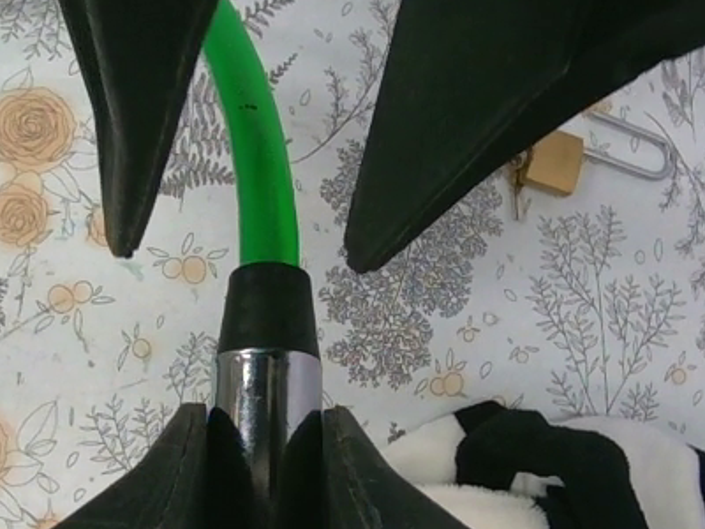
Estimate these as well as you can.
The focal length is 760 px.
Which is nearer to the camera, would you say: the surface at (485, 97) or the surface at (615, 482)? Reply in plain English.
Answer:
It looks like the surface at (485, 97) is nearer.
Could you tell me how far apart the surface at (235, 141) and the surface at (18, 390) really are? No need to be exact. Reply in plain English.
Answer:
approx 21 cm
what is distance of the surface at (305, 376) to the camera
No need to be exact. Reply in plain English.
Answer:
About 14 cm from the camera.
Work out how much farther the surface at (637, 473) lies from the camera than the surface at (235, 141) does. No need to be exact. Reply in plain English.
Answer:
The surface at (637, 473) is 16 cm farther back.
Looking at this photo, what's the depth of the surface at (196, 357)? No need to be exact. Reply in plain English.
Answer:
I'd estimate 34 cm.
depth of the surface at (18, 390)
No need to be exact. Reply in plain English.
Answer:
Roughly 32 cm from the viewpoint.
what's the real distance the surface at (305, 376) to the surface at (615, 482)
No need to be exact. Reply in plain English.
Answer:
21 cm
